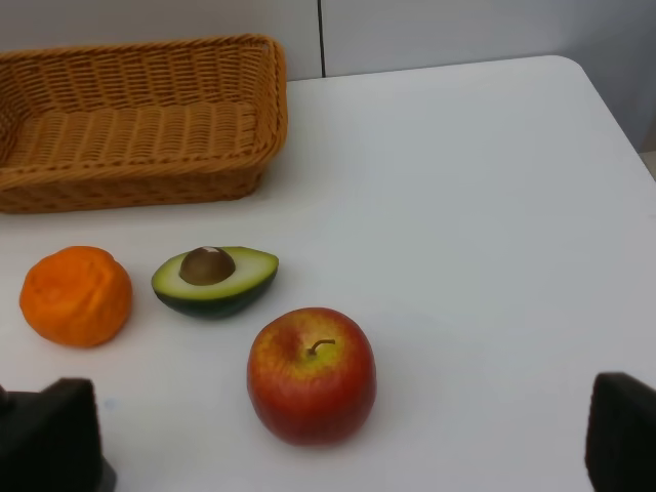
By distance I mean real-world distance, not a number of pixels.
measured distance the spot at (65, 468) to the spot at (50, 142): 56.8 cm.
measured distance the spot at (345, 202) to the spot at (540, 218): 16.3 cm.
measured distance the spot at (513, 428) to the spot at (265, 433): 15.5 cm.
larger camera distance the spot at (50, 142) or the spot at (540, 218): The spot at (50, 142).
depth of the spot at (513, 428): 38.9 cm.
closest to lens, the spot at (265, 433) or the spot at (427, 139): The spot at (265, 433).
the spot at (65, 468) camera distance: 10.5 cm.
the spot at (345, 202) z-depth: 53.9 cm.
